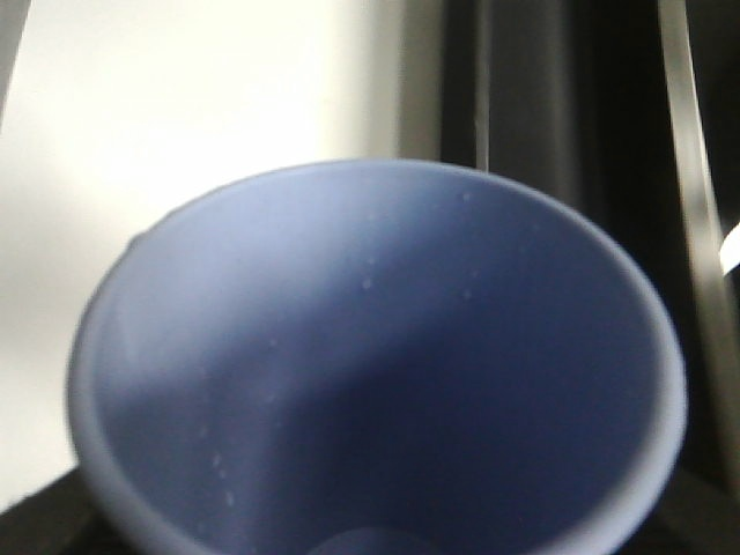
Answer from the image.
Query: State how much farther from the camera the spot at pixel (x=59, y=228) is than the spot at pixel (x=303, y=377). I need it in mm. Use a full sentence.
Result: The extra depth of the spot at pixel (x=59, y=228) over the spot at pixel (x=303, y=377) is 262 mm.
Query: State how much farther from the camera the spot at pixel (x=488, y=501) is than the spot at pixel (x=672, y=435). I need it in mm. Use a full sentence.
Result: The extra depth of the spot at pixel (x=488, y=501) over the spot at pixel (x=672, y=435) is 54 mm.
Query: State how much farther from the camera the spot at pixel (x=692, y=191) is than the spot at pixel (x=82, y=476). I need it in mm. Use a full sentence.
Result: The extra depth of the spot at pixel (x=692, y=191) over the spot at pixel (x=82, y=476) is 216 mm.
